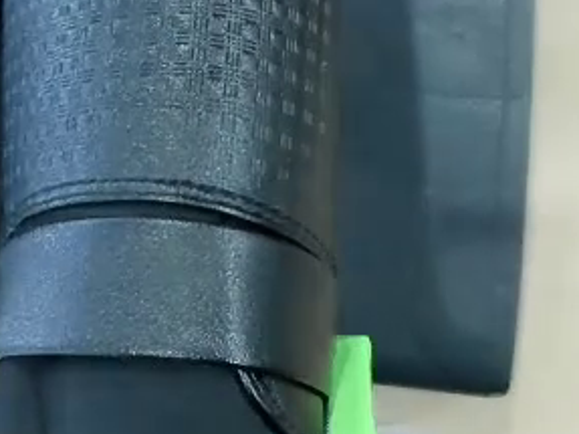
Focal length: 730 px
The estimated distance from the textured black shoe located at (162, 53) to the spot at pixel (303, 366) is 6 centimetres.
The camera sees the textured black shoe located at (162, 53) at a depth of 12 centimetres.
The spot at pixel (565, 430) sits 31 centimetres from the camera.
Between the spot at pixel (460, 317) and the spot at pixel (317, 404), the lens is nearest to the spot at pixel (317, 404).
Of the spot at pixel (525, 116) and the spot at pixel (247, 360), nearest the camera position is the spot at pixel (247, 360).
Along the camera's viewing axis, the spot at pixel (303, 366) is 11 centimetres out.
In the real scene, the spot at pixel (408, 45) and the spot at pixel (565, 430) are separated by 19 centimetres, point to point.
